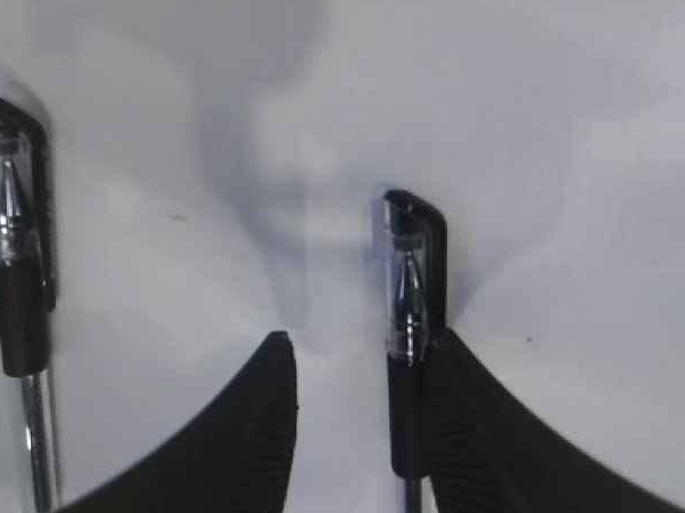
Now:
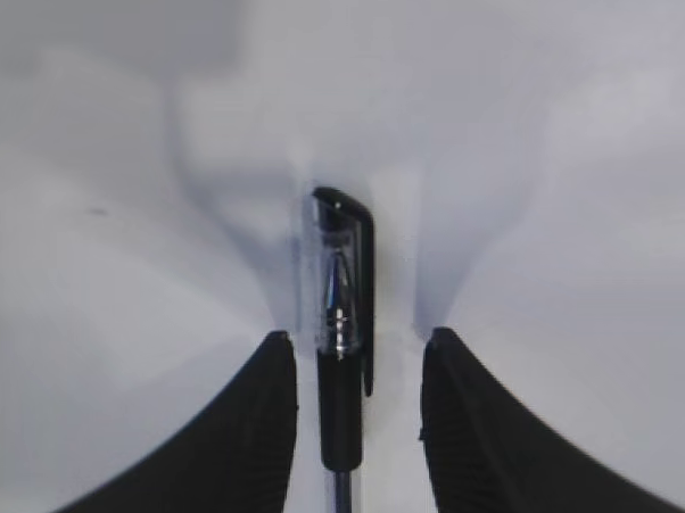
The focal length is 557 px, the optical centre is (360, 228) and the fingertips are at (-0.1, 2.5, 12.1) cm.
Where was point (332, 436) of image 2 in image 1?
[403, 443]
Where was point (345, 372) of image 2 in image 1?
[415, 378]
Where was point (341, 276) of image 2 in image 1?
[413, 280]
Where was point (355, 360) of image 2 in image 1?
[425, 365]
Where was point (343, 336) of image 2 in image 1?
[414, 341]
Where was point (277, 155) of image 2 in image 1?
[347, 159]
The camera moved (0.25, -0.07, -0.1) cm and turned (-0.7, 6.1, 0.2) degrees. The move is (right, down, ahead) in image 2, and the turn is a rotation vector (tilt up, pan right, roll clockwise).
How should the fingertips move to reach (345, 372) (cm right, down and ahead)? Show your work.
Match in image 1: (415, 378)
Lens distortion: small
With the camera's turn undone = (415, 378) rotated by (0.7, -6.1, -0.2) degrees = (356, 370)
Parallax in x = 356 - 345 = 11 px
Pixels from centre = 356 - 360 = -4 px
Depth = (focal length × move right - pixels from centre × move ahead) / parallax = (557 × 0.25 - (-4) × (-0.1)) / 11 = (139.25 - 0.4) / 11 = 138.85 / 11 = 12.6 cm
Right of the camera = (x - centre x) × depth / focal length = (345 - 360) × 12.6 / 557 = -0.3 cm
Down from the camera = (y - centre y) × depth / focal length = (372 - 228) × 12.6 / 557 = 3.3 cm
Offset = (right, down, depth) - fingertips = (-0.3, 3.3, 12.6) - (-0.1, 2.5, 12.1) = (-0.2, 0.8, 0.5) cm
Between the fingers? yes
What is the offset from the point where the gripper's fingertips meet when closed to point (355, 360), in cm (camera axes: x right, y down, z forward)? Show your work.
Match in image 1: (425, 365)
Lens distortion: small
With the camera's turn undone = (425, 365) rotated by (0.7, -6.1, -0.2) degrees = (366, 357)
Parallax in x = 366 - 355 = 11 px
Pixels from centre = 366 - 360 = 6 px
Depth = (focal length × move right - pixels from centre × move ahead) / parallax = (557 × 0.25 - 6 × (-0.1)) / 11 = (139.25 - (-0.6)) / 11 = 139.85 / 11 = 12.7 cm
Right of the camera = (x - centre x) × depth / focal length = (355 - 360) × 12.7 / 557 = -0.1 cm
Down from the camera = (y - centre y) × depth / focal length = (360 - 228) × 12.7 / 557 = 3.0 cm
Offset = (right, down, depth) - fingertips = (-0.1, 3.0, 12.7) - (-0.1, 2.5, 12.1) = (0.0, 0.5, 0.6) cm
Between the fingers? yes
